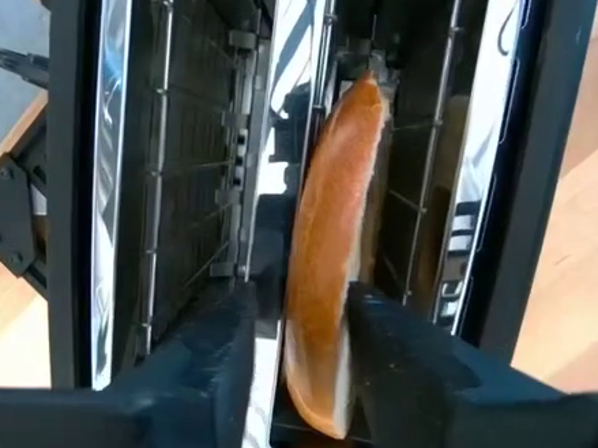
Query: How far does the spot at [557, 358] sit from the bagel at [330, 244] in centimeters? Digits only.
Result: 27.2
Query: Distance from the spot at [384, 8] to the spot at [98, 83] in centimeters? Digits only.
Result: 8.8
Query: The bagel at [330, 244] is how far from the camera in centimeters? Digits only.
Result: 9.5
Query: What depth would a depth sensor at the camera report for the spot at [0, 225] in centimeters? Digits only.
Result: 27.3
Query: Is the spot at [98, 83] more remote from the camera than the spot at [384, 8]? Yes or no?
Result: no
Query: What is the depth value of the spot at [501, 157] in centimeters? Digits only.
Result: 10.8
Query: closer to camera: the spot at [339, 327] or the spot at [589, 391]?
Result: spot at [339, 327]
